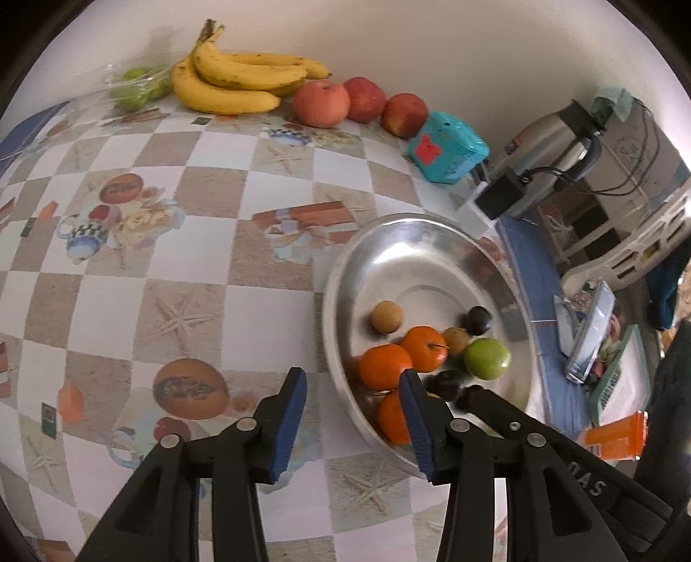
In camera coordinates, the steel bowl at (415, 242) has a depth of 25.1 cm.
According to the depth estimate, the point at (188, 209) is 18.7 cm from the camera.
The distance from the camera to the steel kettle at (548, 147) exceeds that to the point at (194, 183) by 10.3 cm.
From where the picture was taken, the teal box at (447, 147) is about 28.3 cm away.
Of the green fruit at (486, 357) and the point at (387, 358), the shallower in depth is the point at (387, 358).
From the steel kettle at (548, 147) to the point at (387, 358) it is 45.8 cm.
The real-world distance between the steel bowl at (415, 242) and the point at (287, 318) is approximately 14.4 cm.
